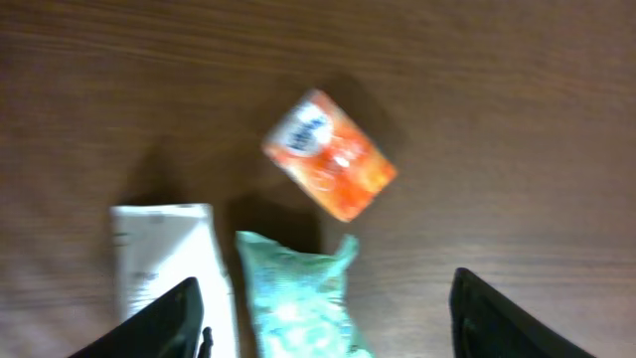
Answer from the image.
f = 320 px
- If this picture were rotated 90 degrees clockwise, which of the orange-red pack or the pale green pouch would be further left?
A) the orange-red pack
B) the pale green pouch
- B
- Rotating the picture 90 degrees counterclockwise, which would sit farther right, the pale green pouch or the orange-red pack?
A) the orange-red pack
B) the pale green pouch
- B
